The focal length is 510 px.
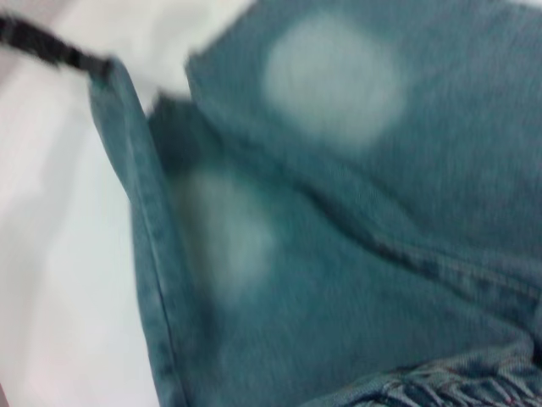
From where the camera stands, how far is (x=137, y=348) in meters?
0.376

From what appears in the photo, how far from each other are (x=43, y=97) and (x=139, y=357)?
400mm

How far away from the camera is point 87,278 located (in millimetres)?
448

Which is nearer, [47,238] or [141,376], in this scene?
[141,376]

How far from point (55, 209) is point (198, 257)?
214 millimetres

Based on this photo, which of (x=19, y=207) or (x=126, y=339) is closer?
(x=126, y=339)

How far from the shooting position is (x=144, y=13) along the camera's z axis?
0.602 m

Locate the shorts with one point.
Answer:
(356, 255)

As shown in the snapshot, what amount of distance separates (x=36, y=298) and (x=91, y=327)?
0.086m

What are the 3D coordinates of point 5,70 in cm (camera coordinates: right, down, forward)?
(-35.7, -17.6, 68.2)

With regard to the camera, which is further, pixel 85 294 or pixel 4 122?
pixel 4 122

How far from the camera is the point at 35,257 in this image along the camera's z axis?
0.500m

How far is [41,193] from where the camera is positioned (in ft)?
1.786

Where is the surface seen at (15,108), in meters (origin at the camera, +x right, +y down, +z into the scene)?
(-0.331, -0.122, 0.656)

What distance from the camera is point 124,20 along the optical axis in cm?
61.8

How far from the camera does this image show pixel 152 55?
55.4 cm

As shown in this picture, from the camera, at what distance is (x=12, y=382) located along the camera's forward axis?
1.429ft

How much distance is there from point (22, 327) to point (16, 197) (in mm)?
166
